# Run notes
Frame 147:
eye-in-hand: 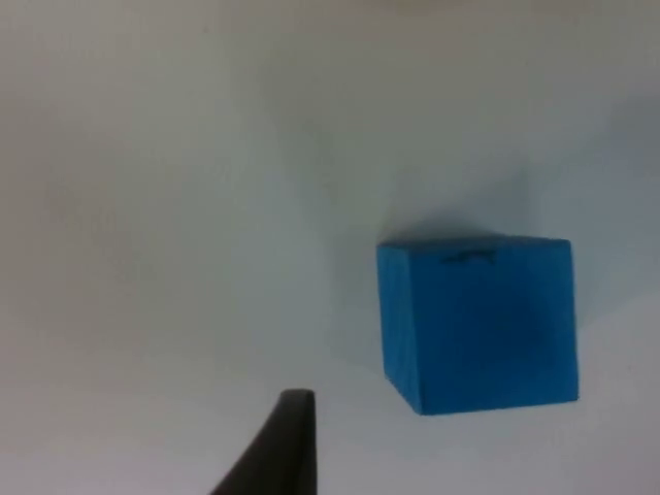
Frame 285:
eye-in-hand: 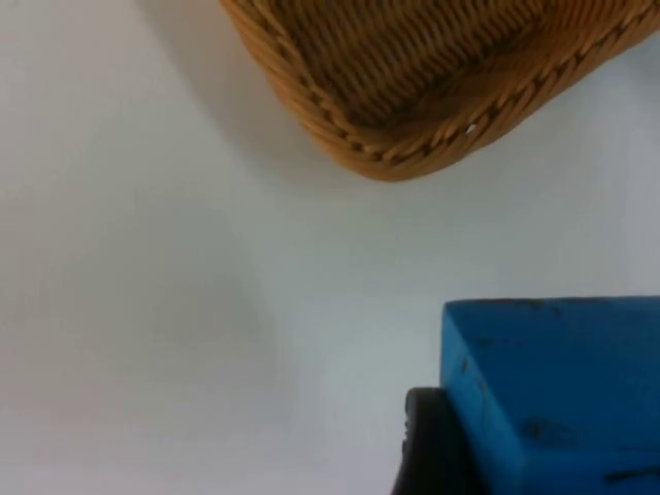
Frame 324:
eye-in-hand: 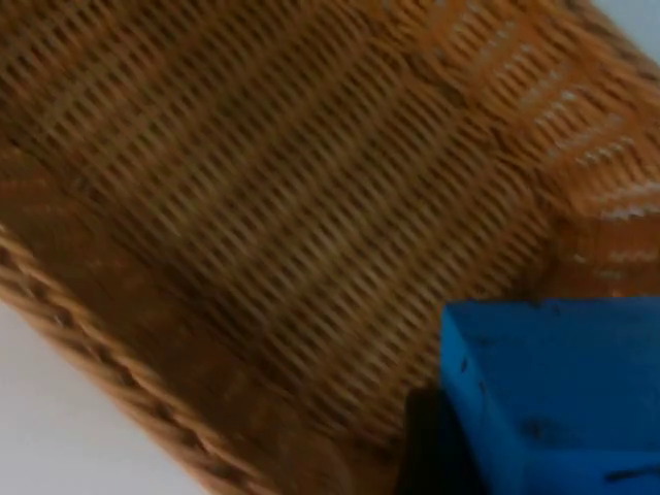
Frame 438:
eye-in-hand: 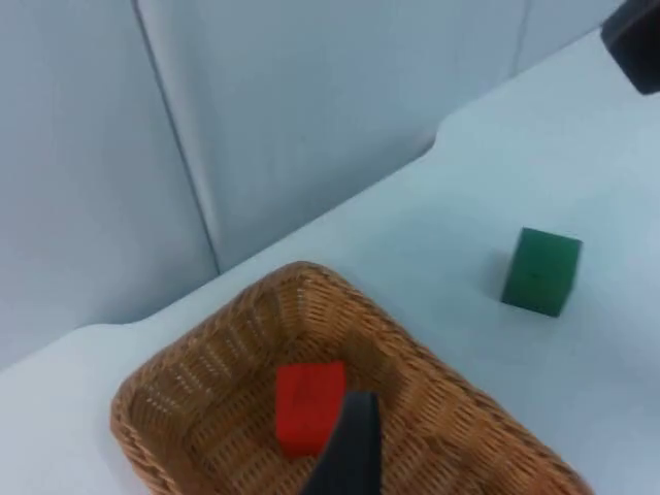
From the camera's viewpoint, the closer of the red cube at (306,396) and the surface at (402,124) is the red cube at (306,396).
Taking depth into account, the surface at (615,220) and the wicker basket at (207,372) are 40 centimeters apart.
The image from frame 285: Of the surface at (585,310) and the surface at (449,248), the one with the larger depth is the surface at (449,248).
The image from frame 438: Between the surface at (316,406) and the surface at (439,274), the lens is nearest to the surface at (316,406).
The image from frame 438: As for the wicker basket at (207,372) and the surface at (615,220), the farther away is the surface at (615,220).
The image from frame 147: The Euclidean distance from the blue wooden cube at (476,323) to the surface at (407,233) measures 6 centimeters.
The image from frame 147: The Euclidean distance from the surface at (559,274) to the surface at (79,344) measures 16 centimeters.
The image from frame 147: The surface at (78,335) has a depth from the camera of 22 centimeters.
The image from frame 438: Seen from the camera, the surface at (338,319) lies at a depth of 49 centimeters.
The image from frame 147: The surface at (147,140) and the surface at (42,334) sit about 8 centimeters from each other.
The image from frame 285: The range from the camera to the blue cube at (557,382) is 9 centimeters.
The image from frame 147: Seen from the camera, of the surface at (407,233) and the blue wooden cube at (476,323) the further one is the surface at (407,233).
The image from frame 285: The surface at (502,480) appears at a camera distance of 8 centimeters.
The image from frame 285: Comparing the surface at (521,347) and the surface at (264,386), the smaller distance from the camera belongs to the surface at (521,347).
